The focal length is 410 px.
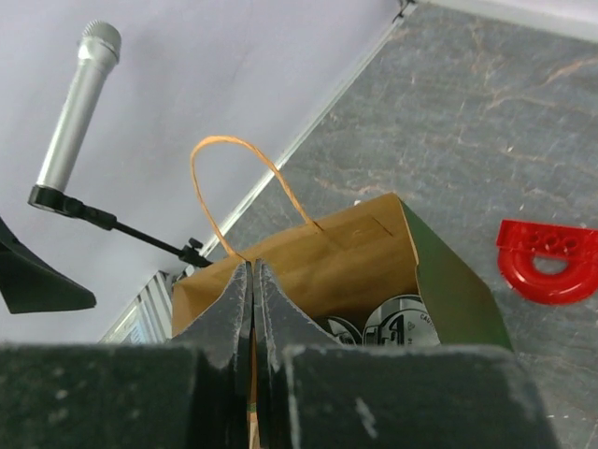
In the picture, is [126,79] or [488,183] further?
[126,79]

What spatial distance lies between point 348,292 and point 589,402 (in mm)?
231

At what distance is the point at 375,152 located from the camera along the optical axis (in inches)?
25.04

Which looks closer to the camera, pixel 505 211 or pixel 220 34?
pixel 505 211

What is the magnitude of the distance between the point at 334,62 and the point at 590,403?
0.636m

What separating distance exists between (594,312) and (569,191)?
5.18 inches

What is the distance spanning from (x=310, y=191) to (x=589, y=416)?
444 mm

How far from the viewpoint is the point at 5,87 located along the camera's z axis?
1.689 feet

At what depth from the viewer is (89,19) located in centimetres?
52.4

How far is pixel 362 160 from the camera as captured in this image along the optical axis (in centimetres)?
64.4

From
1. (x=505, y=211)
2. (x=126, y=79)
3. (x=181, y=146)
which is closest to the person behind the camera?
(x=505, y=211)

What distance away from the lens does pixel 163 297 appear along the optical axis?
2.632 ft

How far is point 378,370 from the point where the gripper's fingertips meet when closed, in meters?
0.117

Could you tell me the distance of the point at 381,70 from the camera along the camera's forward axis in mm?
693

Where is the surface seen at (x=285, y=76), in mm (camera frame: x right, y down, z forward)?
(-26, -269, 735)

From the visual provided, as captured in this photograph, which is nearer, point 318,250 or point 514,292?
point 318,250

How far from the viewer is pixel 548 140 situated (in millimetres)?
498

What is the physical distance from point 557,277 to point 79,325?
0.837m

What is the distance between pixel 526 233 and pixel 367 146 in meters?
0.271

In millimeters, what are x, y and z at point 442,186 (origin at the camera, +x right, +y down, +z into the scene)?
(186, -50, 551)

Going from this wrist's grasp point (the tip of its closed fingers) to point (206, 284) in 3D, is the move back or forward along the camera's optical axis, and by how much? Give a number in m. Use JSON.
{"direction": "forward", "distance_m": 0.217}

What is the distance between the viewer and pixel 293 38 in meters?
0.701

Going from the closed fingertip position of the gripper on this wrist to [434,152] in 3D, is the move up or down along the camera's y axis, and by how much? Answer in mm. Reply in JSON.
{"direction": "up", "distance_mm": 116}

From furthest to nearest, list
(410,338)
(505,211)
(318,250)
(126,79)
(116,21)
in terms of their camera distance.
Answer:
(126,79), (116,21), (505,211), (410,338), (318,250)

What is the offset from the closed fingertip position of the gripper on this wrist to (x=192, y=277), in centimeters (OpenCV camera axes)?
(-7.8, 3.0, 20.5)

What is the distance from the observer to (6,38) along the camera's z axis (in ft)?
1.596

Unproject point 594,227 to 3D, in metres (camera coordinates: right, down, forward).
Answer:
(0.298, 0.003, 0.438)
